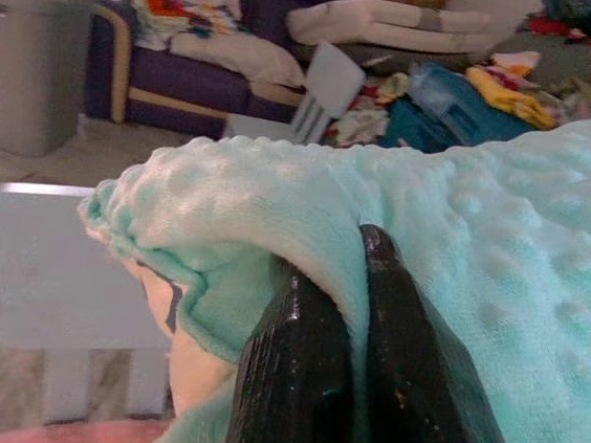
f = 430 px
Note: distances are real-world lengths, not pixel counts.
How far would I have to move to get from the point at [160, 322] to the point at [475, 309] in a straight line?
approximately 0.090 m
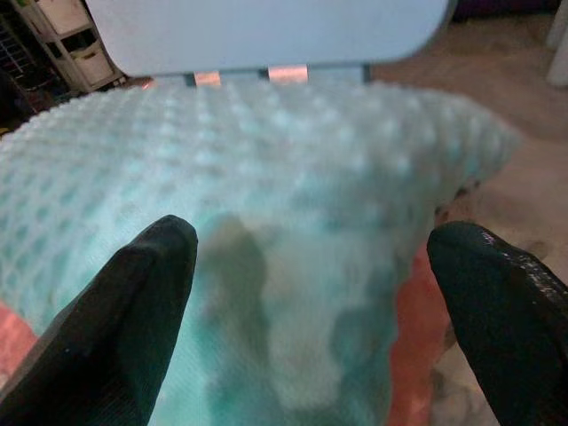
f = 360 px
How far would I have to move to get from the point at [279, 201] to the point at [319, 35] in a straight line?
approximately 0.162 m
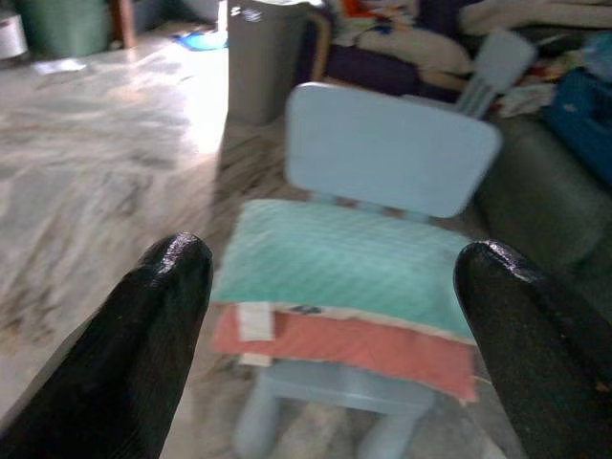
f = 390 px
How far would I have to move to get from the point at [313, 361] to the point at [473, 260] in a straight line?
approximately 0.602 m
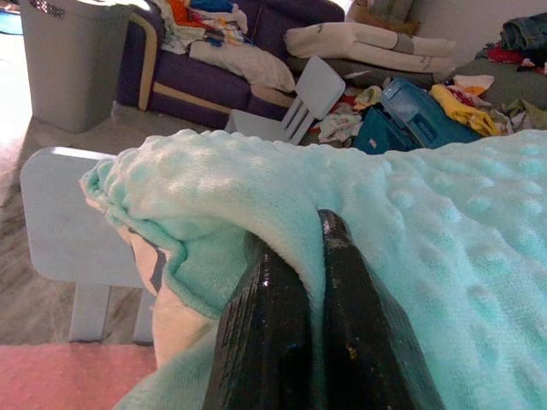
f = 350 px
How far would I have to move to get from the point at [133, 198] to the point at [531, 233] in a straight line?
approximately 0.140 m
